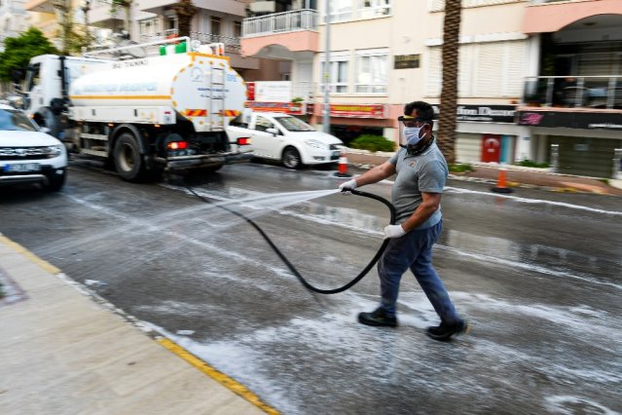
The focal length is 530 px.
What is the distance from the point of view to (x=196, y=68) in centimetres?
1118

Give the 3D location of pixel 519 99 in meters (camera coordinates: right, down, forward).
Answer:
(7.39, -3.82, 18.72)

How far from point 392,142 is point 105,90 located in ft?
38.6

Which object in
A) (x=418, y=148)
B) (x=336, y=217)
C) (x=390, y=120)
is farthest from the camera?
(x=390, y=120)

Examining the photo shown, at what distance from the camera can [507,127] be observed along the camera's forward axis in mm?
19000

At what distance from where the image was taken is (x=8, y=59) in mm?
42531

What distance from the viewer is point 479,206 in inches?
416

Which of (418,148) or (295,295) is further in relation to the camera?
(295,295)

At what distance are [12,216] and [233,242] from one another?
3909 mm

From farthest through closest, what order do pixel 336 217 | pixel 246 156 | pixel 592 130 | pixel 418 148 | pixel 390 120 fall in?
pixel 390 120
pixel 592 130
pixel 246 156
pixel 336 217
pixel 418 148

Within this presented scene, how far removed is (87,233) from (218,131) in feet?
16.9

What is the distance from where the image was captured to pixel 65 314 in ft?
14.7

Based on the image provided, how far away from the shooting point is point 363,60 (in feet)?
77.0

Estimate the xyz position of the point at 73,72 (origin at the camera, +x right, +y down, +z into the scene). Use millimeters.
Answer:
(-6508, -3694, 14461)

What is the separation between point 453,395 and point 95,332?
2.72 m

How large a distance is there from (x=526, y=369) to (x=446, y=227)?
475 centimetres

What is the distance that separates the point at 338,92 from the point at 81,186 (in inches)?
615

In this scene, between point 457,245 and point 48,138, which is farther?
point 48,138

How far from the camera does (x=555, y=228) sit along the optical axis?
344 inches

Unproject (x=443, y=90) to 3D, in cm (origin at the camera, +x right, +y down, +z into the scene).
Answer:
(399, -354, 1591)

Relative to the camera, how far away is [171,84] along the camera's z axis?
1084 cm

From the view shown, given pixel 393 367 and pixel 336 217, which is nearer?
pixel 393 367

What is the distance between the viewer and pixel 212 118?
11.8m
